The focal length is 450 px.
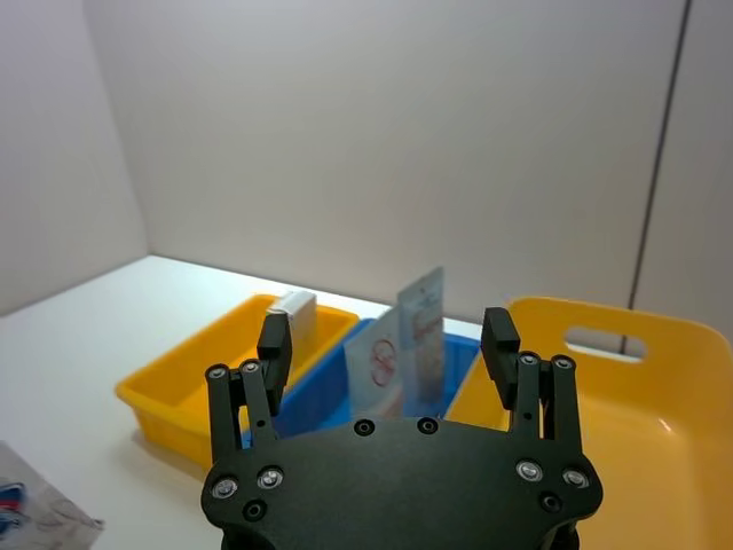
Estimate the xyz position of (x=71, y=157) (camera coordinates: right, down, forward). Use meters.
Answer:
(-0.578, -0.226, 0.867)

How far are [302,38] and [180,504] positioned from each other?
0.591 m

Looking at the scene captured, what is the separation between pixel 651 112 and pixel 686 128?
38mm

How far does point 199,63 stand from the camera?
72.8 centimetres

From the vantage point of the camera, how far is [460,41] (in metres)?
0.530

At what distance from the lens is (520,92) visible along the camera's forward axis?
51.7cm

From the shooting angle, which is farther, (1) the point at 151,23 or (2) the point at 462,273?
(1) the point at 151,23

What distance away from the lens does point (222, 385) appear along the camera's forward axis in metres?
0.143

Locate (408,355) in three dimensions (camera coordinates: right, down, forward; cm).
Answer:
(3.6, 7.4, 40.5)

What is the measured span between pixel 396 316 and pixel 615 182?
31.9cm

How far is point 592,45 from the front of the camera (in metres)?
0.468

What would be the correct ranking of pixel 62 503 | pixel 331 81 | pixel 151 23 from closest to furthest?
1. pixel 62 503
2. pixel 331 81
3. pixel 151 23

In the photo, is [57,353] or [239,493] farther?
[57,353]

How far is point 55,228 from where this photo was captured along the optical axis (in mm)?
872

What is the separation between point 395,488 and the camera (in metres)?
0.096

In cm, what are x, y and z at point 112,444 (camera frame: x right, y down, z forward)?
(-28.7, 19.2, 50.0)

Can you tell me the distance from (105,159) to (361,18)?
25.16 inches

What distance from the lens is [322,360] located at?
0.483 metres

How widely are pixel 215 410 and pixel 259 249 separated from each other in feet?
2.355

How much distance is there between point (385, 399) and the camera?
0.361 metres

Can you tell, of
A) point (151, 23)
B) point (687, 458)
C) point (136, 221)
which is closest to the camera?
point (687, 458)

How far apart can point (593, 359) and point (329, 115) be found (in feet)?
1.534

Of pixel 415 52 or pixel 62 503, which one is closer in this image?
pixel 62 503
